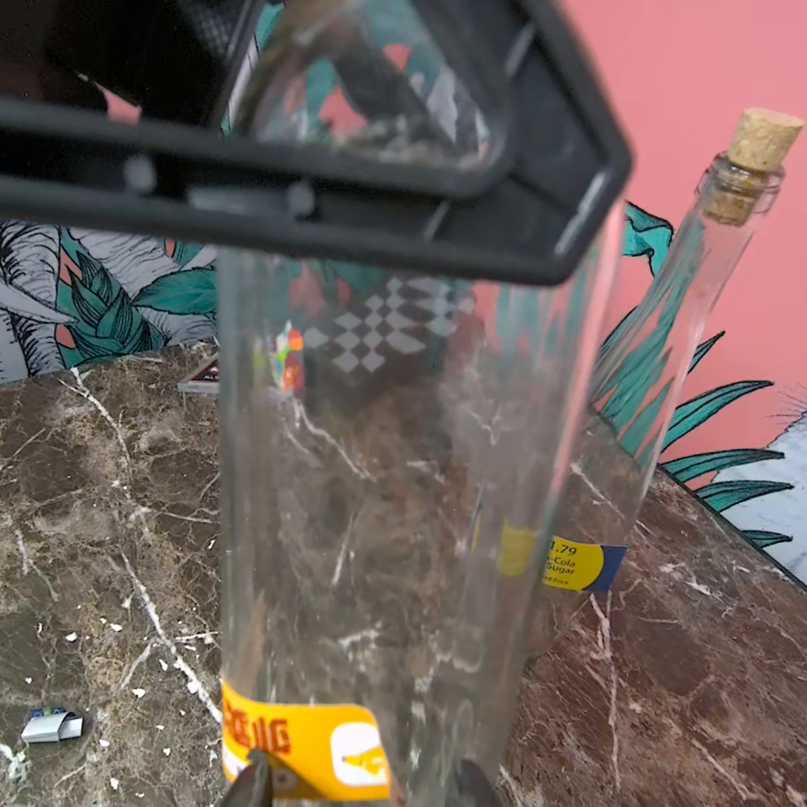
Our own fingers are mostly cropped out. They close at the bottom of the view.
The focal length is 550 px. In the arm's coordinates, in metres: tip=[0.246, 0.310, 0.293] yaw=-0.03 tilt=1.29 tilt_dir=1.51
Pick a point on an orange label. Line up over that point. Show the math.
Orange label: at (319, 742)
Spot straight below the gripper: (356, 785)
Offset right in the image ≈ -0.007 m
Offset up in the image ≈ 0.003 m
Image right, in the arm's axes = (cos(yaw), sin(yaw)) = (cos(-0.03), sin(-0.03)) = (1.000, -0.030)
Image up, in the arm's axes = (-sin(yaw), cos(yaw)) = (0.030, 1.000)
Move = offset right × image right + offset up × image up = -0.007 × (1.000, -0.030) + 0.003 × (0.030, 1.000) = (-0.007, 0.003) m
Goal = tip + move = (0.246, 0.310) + (-0.007, 0.003) = (0.239, 0.313) m
Distance to move = √((-0.007)² + 0.003²) = 0.008 m
Lined up already (within 0.02 m)? 0.008 < 0.02, so yes
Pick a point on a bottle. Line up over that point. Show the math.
Bottle: at (646, 351)
Spot straight below the gripper: (356, 785)
Offset right in the image ≈ 0.146 m
Offset up in the image ≈ 0.204 m
Image right, in the arm's axes = (cos(yaw), sin(yaw)) = (cos(-0.03), sin(-0.03)) = (1.000, -0.030)
Image up, in the arm's axes = (-sin(yaw), cos(yaw)) = (0.030, 1.000)
Move = offset right × image right + offset up × image up = 0.146 × (1.000, -0.030) + 0.204 × (0.030, 1.000) = (0.152, 0.200) m
Goal = tip + move = (0.246, 0.310) + (0.152, 0.200) = (0.398, 0.510) m
Distance to move = √(0.152² + 0.200²) = 0.251 m
Lined up already (within 0.02 m)? 0.251 ≥ 0.02, so no
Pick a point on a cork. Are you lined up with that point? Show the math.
Cork: at (765, 134)
Spot straight below the gripper: (356, 785)
Offset right in the image ≈ 0.146 m
Offset up in the image ≈ 0.198 m
Image right, in the arm's axes = (cos(yaw), sin(yaw)) = (cos(-0.03), sin(-0.03)) = (1.000, -0.030)
Image up, in the arm's axes = (-sin(yaw), cos(yaw)) = (0.030, 1.000)
Move = offset right × image right + offset up × image up = 0.146 × (1.000, -0.030) + 0.198 × (0.030, 1.000) = (0.152, 0.194) m
Goal = tip + move = (0.246, 0.310) + (0.152, 0.194) = (0.398, 0.504) m
Distance to move = √(0.152² + 0.194²) = 0.246 m
Lined up (within 0.02 m)? 0.246 ≥ 0.02, so no
